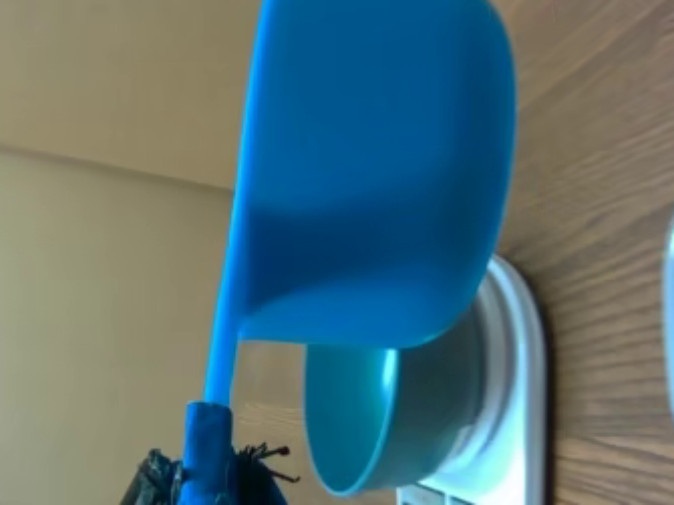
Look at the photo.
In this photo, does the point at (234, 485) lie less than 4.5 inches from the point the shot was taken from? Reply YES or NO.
YES.
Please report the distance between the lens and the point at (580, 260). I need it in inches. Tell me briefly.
15.5 inches or so.
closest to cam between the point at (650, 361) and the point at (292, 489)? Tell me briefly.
The point at (650, 361), I think.
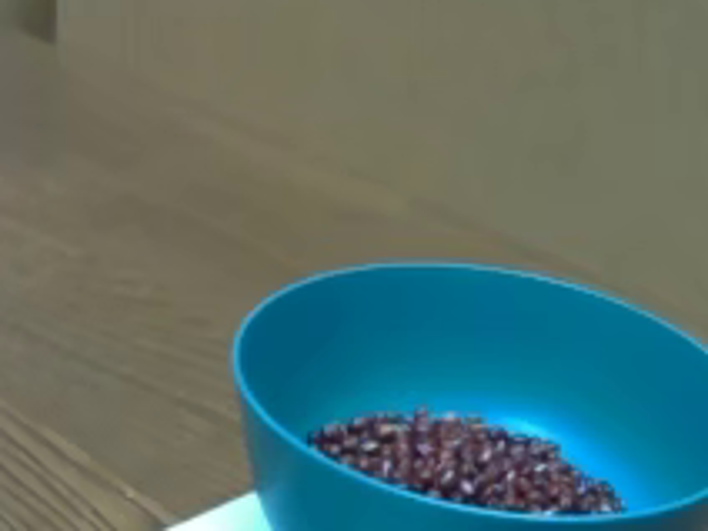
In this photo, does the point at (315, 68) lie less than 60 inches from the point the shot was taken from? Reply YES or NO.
YES.
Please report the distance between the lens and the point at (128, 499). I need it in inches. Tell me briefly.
17.3 inches or so.
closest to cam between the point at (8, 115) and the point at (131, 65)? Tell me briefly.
The point at (8, 115), I think.
